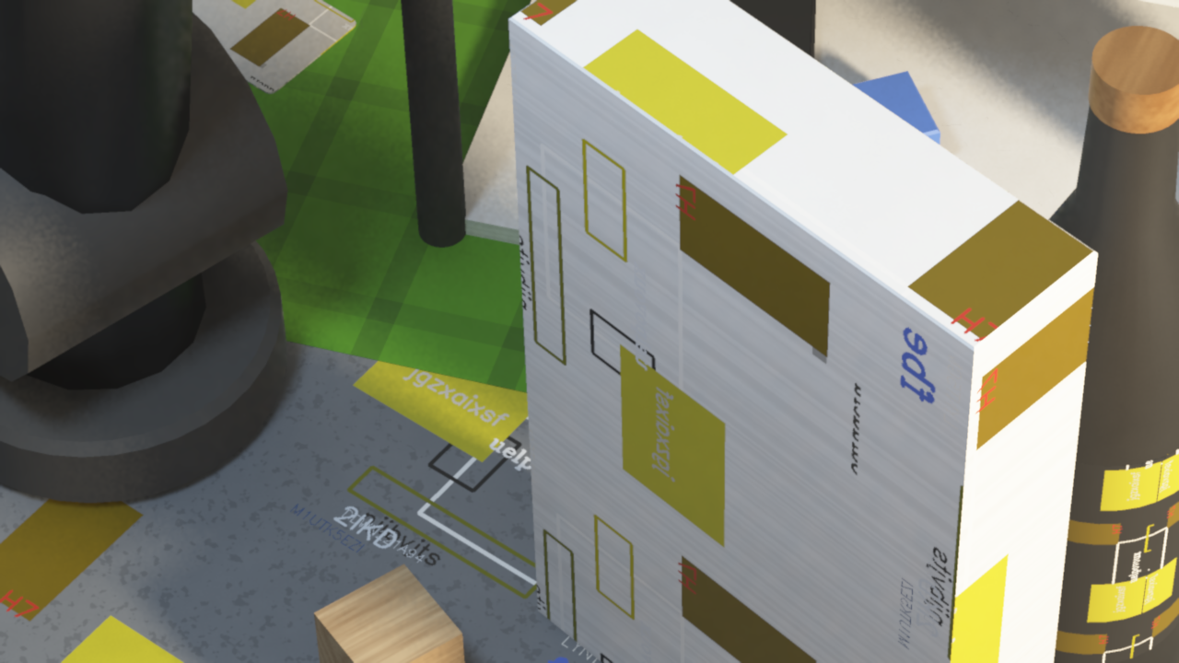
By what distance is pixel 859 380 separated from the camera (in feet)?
4.059

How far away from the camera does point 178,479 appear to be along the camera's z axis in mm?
1537

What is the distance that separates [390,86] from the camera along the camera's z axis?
1.682 m

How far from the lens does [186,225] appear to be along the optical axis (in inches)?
58.10

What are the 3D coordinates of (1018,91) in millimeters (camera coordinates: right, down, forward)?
(174, -97, 1660)

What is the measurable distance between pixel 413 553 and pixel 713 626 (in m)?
0.162

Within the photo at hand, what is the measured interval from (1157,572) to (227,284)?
0.384 metres

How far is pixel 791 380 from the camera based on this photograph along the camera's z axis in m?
1.268

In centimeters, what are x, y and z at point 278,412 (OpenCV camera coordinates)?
(-11.9, 3.1, 156.8)

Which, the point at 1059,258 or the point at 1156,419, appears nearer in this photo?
the point at 1059,258

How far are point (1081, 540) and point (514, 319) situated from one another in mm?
301

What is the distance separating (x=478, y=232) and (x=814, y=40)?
16.5 cm

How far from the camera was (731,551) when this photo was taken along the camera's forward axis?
136.1 centimetres

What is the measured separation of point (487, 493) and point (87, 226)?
0.632 feet

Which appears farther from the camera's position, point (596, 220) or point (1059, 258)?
point (596, 220)

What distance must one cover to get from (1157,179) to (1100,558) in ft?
0.534

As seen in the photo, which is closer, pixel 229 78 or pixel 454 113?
pixel 229 78

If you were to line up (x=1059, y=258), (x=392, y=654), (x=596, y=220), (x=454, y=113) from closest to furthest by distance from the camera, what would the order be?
(x=1059, y=258) < (x=596, y=220) < (x=392, y=654) < (x=454, y=113)

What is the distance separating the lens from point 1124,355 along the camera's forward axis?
131.6 cm

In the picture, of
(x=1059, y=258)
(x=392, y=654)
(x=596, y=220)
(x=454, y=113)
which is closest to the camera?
(x=1059, y=258)

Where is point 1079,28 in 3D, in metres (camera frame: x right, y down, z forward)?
(0.201, -0.125, 1.683)

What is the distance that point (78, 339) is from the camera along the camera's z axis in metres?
1.479

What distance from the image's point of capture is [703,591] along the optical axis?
1.393 metres
